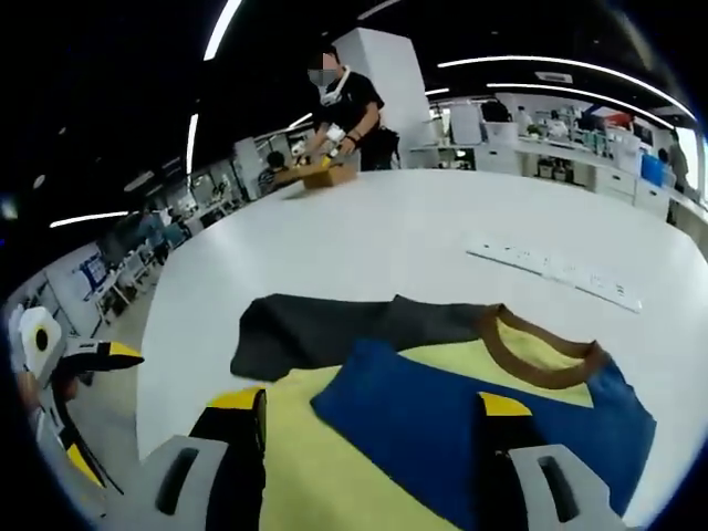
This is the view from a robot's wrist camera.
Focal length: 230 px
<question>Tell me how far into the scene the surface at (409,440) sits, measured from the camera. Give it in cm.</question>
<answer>~14.3 centimetres</answer>
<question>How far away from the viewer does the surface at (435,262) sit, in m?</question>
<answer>~0.334 metres</answer>
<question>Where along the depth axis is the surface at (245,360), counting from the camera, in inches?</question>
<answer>~9.9 inches</answer>
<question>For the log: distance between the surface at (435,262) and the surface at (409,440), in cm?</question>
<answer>~25.1 centimetres</answer>
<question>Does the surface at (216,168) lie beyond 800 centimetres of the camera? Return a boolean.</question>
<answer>false</answer>
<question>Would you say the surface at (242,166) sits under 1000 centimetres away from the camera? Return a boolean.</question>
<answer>true</answer>
